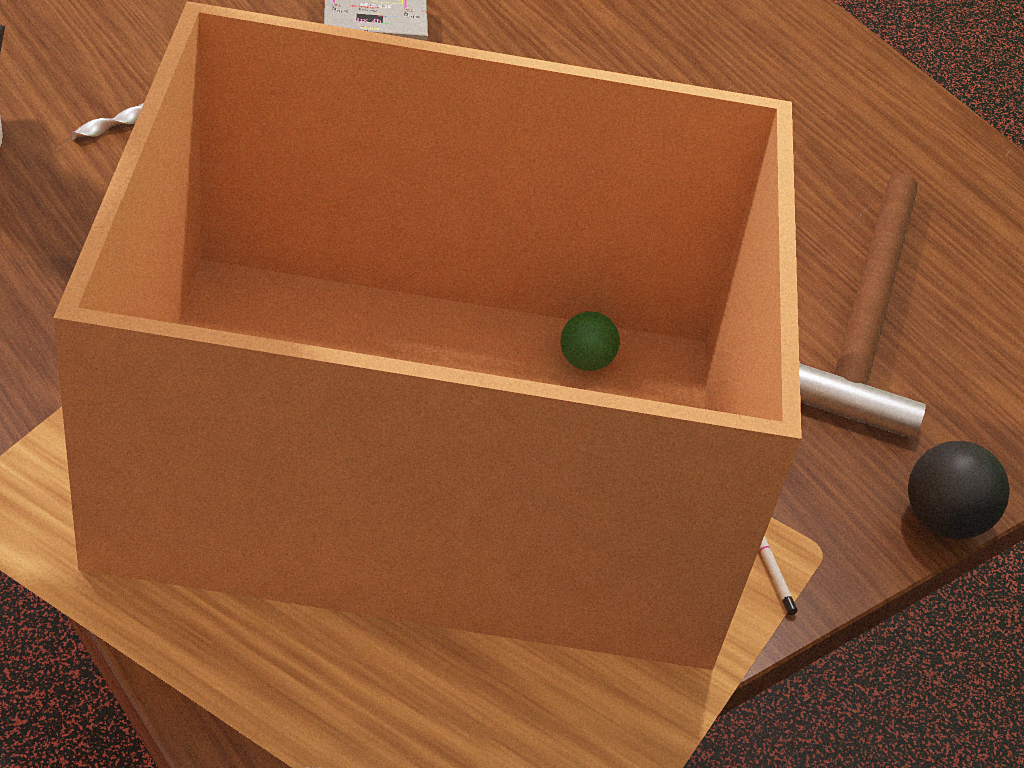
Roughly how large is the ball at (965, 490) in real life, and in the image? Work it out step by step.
True size ~ 6.5 cm
Opposite edges: (908, 490), (1009, 490)
Size in pixels = 1009 - 908 = 101 px
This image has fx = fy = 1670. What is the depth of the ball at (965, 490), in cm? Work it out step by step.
Distance = focal length * true size / size in pixels = 1670 * 6.5 / 101 = 107.5 cm
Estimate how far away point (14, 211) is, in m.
1.249
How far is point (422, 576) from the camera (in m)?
1.004
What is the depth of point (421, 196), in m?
1.169
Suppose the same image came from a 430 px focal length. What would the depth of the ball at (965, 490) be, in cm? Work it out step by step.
Distance = focal length * true size / size in pixels = 430 * 6.5 / 101 = 27.7 cm
